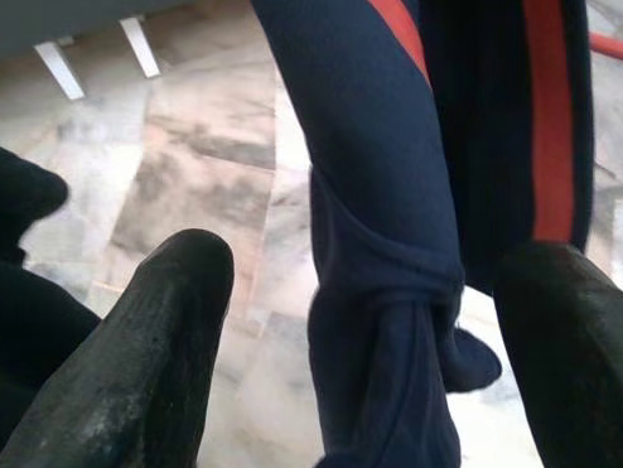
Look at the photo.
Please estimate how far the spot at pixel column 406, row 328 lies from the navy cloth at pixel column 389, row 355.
Straight line: 0.006 m.
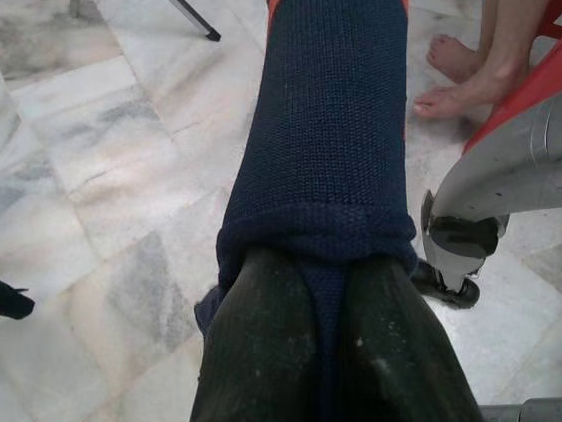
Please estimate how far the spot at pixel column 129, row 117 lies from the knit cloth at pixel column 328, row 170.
Straight line: 0.988 m.
